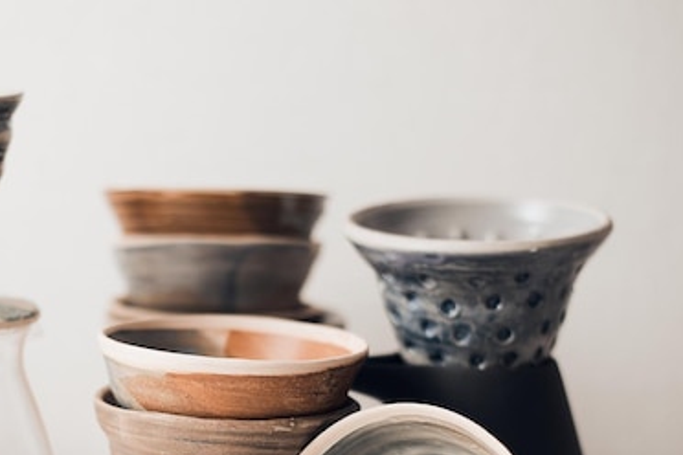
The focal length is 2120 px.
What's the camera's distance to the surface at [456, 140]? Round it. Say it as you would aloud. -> forty-four inches
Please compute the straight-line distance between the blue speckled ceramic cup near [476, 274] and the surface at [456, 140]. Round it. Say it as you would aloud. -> nine inches
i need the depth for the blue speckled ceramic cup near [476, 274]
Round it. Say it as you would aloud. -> thirty-five inches
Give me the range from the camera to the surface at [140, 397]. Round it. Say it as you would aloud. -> thirty-five inches
